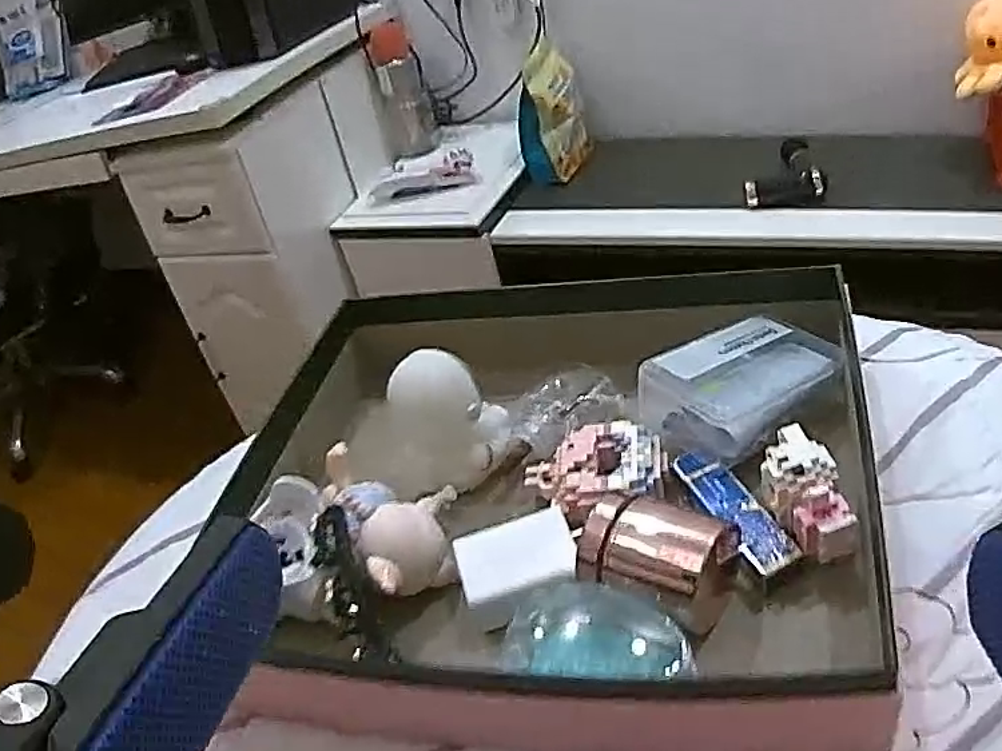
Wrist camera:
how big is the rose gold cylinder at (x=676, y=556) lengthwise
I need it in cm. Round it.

6 centimeters

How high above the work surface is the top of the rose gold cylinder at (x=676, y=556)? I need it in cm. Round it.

4 centimeters

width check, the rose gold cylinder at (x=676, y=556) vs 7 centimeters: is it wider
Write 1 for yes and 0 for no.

0

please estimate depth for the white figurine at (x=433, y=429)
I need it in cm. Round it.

37 centimeters

